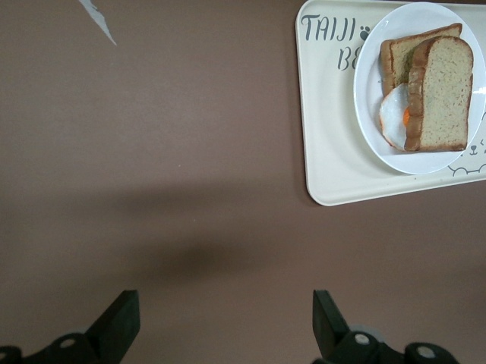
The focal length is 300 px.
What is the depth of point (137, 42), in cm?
31.8
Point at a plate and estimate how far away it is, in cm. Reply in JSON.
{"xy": [414, 18], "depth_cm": 37.9}
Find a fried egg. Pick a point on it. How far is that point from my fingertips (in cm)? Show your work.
Where the fingertips would meet: at (227, 296), depth ≈ 16.4 cm
Fried egg: at (393, 109), depth ≈ 38.7 cm
Forward = object depth − fingertip depth = 38.7 − 16.4 = 22.3 cm
Right of the fingertips ≈ 20.6 cm
Down from the fingertips ≈ -16.3 cm
Distance = √(forward² + right² + down²) = √(22.3² + 20.6² + (-16.3)²) = 34.5 cm
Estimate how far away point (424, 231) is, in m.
0.462
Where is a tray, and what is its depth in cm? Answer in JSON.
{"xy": [345, 172], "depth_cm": 40.9}
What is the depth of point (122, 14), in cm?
31.1
